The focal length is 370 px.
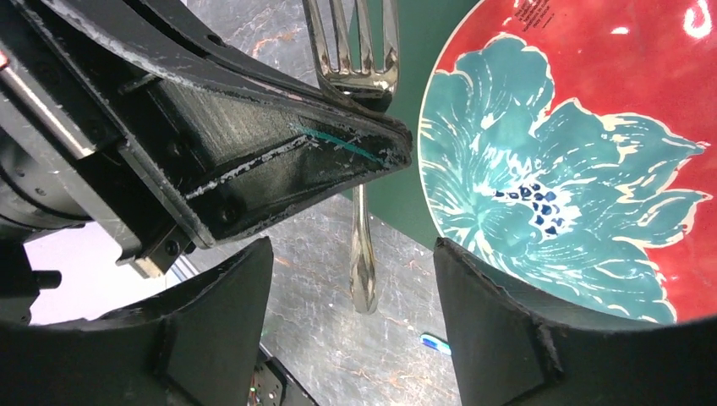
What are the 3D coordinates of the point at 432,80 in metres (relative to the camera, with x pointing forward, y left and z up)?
(0.251, -0.052, 0.085)

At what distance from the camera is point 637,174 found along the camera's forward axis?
7.82 inches

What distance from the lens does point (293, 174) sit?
135mm

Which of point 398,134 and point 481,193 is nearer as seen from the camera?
point 398,134

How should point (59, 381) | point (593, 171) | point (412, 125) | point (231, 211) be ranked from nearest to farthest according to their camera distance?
point (59, 381), point (231, 211), point (593, 171), point (412, 125)

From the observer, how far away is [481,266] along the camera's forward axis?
10.7 centimetres

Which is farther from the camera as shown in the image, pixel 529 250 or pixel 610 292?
pixel 529 250

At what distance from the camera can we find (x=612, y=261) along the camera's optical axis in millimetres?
213

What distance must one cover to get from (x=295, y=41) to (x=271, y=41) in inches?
1.59

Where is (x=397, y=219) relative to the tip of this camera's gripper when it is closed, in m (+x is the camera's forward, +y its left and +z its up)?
(0.181, -0.039, 0.003)

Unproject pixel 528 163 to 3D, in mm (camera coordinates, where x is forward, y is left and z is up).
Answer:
(236, -111, 26)

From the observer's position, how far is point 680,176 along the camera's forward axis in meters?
0.19

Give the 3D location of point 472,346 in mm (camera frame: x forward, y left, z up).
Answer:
(101, -32, -40)

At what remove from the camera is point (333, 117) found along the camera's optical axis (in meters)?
0.12

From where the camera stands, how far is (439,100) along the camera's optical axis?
0.26m

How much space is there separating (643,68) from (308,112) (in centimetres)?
18.3

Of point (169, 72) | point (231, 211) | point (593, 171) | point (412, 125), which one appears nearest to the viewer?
point (169, 72)

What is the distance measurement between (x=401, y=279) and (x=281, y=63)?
0.26 metres

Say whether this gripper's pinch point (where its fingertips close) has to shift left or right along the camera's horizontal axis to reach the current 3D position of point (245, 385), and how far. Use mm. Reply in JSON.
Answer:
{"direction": "left", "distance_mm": 33}

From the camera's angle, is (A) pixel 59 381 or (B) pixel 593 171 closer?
(A) pixel 59 381

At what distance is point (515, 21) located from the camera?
21.7 cm

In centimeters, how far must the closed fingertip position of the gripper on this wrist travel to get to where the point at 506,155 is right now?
14.7

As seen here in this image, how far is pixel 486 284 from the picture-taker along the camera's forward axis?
0.306 feet

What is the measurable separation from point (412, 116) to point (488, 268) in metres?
0.21

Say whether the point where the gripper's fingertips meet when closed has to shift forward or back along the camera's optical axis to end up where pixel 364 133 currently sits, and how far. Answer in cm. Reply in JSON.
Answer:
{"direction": "back", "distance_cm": 2.6}

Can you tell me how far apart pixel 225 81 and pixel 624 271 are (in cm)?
23.0

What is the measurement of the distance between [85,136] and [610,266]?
25.9 cm
